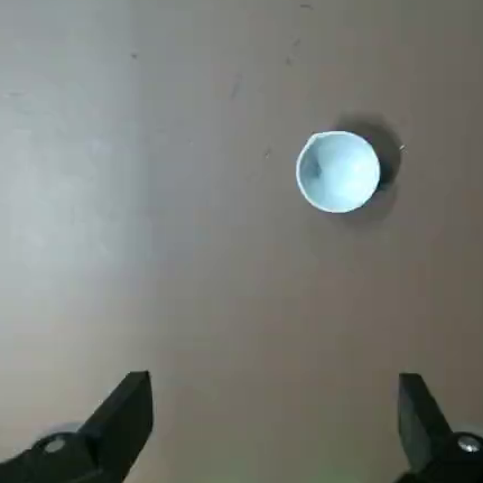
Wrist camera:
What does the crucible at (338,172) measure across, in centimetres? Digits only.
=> 6.7
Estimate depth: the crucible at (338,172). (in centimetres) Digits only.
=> 36.0
